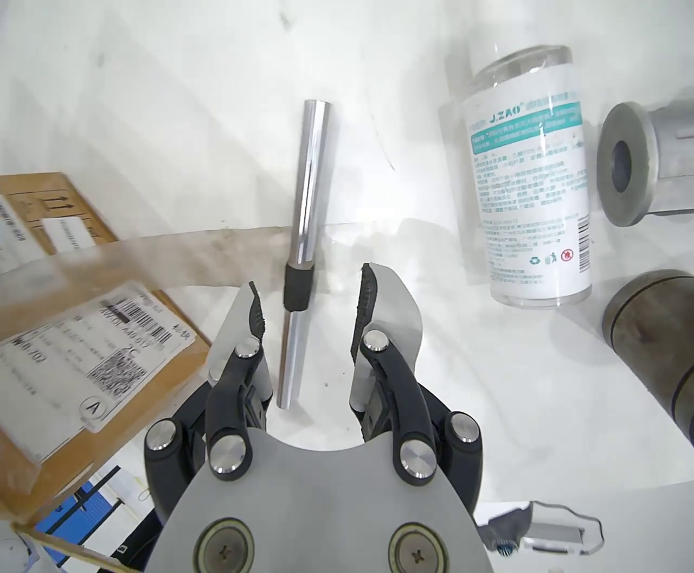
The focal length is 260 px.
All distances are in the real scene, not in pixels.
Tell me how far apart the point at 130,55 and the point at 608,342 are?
1.156 feet

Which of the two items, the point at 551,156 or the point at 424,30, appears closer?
the point at 551,156

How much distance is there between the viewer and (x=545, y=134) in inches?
3.28

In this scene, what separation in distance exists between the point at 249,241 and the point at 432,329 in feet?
0.464

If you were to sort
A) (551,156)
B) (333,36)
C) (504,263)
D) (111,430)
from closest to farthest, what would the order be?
(551,156) < (504,263) < (333,36) < (111,430)

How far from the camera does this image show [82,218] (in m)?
0.228

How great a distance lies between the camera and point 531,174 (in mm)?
89

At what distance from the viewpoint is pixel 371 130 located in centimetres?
14.0

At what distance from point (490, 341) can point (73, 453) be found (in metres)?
0.255

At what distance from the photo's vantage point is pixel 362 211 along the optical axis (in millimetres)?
157

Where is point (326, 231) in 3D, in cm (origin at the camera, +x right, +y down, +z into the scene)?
(-0.4, -3.1, 16.9)

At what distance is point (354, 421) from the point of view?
0.217 m

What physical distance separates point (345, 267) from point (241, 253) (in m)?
0.081

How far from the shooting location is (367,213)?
15.6 centimetres

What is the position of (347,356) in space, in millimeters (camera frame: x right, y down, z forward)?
(11, 58, 197)

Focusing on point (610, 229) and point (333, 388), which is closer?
point (610, 229)

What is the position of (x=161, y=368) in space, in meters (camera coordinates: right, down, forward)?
(-0.136, 0.071, 0.210)

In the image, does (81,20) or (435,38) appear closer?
(435,38)

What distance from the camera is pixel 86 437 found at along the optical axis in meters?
0.151

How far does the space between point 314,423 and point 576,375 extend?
0.199m

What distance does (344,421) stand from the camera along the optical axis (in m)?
0.221

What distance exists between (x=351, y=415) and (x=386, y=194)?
177mm

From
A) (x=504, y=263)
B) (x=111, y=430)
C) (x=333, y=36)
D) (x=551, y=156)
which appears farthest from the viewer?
(x=111, y=430)
